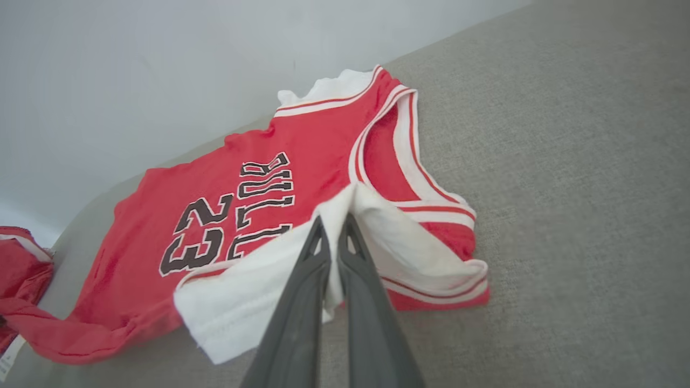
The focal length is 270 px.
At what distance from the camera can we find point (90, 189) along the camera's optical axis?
759 mm

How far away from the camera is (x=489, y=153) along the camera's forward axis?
194 millimetres

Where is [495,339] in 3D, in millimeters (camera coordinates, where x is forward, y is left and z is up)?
(134, -77, -64)

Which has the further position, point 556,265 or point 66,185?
point 66,185

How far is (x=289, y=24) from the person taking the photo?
45.2 centimetres

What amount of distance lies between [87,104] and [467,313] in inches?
32.30

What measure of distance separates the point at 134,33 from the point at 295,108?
1.298ft

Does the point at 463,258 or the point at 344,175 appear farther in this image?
the point at 344,175

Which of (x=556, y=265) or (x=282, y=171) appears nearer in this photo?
(x=556, y=265)

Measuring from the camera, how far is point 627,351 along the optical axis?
0.111 metres

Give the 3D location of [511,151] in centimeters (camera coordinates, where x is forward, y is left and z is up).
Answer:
(18.8, -11.9, 4.5)

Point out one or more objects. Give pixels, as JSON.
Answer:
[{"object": "folded sleeve", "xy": [243, 302]}]

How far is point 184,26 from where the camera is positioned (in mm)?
453

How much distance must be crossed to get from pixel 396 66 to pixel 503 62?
0.426 ft

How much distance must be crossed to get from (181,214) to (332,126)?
205 mm

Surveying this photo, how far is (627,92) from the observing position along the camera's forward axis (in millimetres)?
181

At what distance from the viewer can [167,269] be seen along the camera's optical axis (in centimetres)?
25.7

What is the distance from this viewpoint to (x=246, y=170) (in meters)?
0.303
